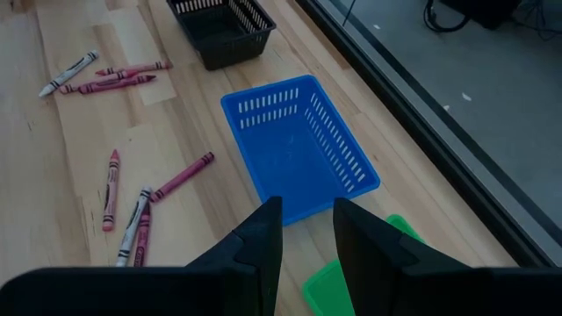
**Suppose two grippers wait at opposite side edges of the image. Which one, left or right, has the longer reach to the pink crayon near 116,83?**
right

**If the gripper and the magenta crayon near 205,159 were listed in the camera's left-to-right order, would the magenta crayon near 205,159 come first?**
yes

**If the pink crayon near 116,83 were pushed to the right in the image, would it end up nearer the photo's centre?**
yes

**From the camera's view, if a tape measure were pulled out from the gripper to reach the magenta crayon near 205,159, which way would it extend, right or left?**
left

